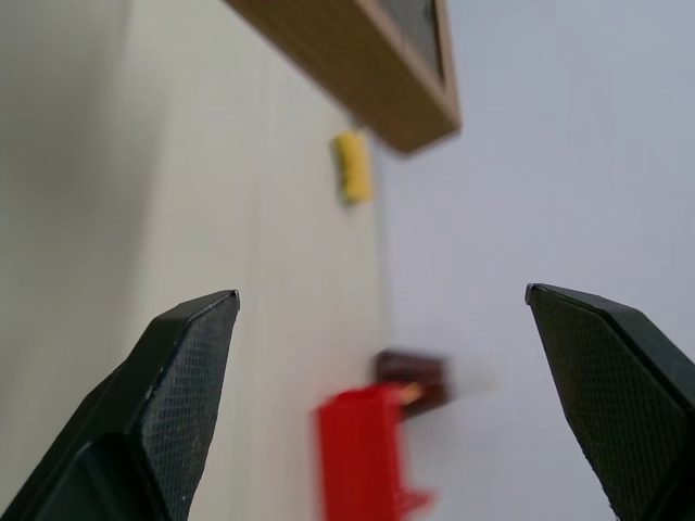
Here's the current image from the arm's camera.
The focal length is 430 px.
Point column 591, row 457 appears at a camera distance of 0.077 m.
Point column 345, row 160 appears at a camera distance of 0.555 m.
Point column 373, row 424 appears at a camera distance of 0.370 m.
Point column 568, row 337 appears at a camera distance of 0.085 m.
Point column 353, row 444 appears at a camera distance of 0.373 m.
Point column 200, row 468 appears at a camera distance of 0.077 m.
